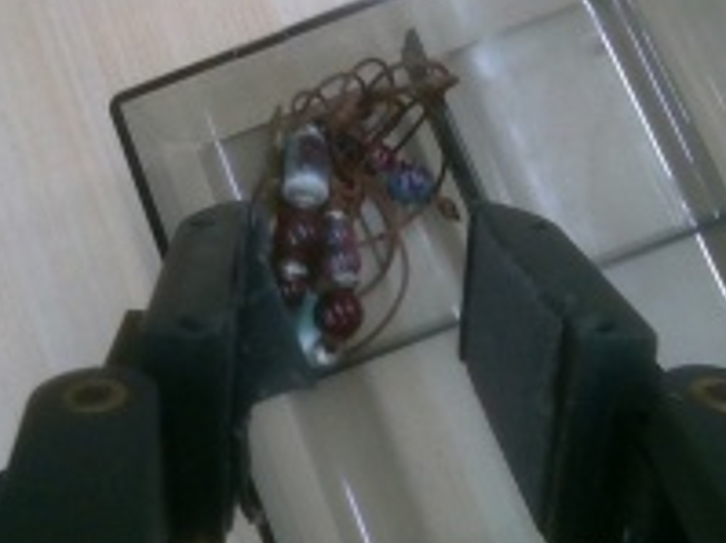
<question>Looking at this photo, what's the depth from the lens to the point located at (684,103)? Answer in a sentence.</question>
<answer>I'd say 18.5 cm.</answer>
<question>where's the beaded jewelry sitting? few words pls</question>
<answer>in the clear plastic container</answer>
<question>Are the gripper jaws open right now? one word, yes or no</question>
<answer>Yes</answer>
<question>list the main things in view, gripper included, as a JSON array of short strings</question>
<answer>["gripper jaws", "clear plastic container", "beaded jewelry with brown cord", "light wood-look surface"]</answer>
